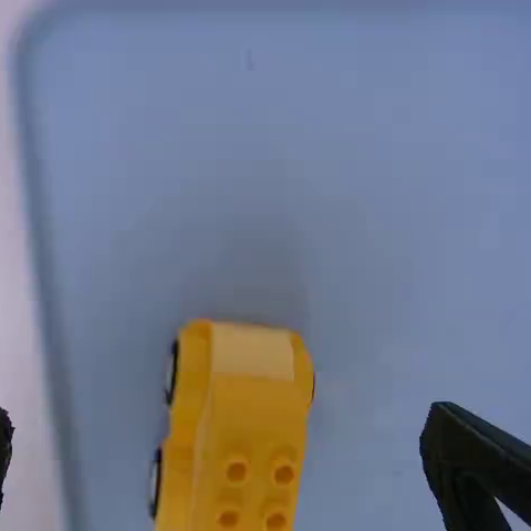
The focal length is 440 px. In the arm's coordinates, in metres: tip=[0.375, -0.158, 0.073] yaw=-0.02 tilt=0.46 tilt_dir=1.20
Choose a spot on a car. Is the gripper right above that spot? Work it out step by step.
Car: at (239, 392)
Spot straight below the gripper: (186, 351)
Error right in the picture ≈ 0.016 m
Error up in the picture ≈ -0.009 m
Picture right, in the arm's axes = (cos(yaw), sin(yaw)) = (cos(-0.02), sin(-0.02)) = (1.000, -0.020)
Picture up, in the arm's axes = (-sin(yaw), cos(yaw)) = (0.020, 1.000)
Move = error right * picture right + error up * picture up = 0.016 * (1.000, -0.020) + (-0.009) * (0.020, 1.000) = (0.016, -0.009) m
Target = tip + move = (0.375, -0.158) + (0.016, -0.009) = (0.391, -0.167) m
Length of the move = sqrt(0.016^2 + (-0.009)^2) = 0.018 m
Lined up (within 0.02 m)? 0.018 < 0.02, so yes
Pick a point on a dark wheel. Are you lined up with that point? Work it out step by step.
Dark wheel: at (155, 472)
Spot straight below the gripper: (186, 351)
Error right in the picture ≈ -0.013 m
Error up in the picture ≈ -0.058 m
Picture right, in the arm's axes = (cos(yaw), sin(yaw)) = (cos(-0.02), sin(-0.02)) = (1.000, -0.020)
Picture up, in the arm's axes = (-sin(yaw), cos(yaw)) = (0.020, 1.000)
Move = error right * picture right + error up * picture up = -0.013 * (1.000, -0.020) + (-0.058) * (0.020, 1.000) = (-0.014, -0.058) m
Target = tip + move = (0.375, -0.158) + (-0.014, -0.058) = (0.361, -0.216) m
Length of the move = sqrt((-0.014)^2 + (-0.058)^2) = 0.060 m
Lined up (within 0.02 m)? 0.060 >= 0.02, so no
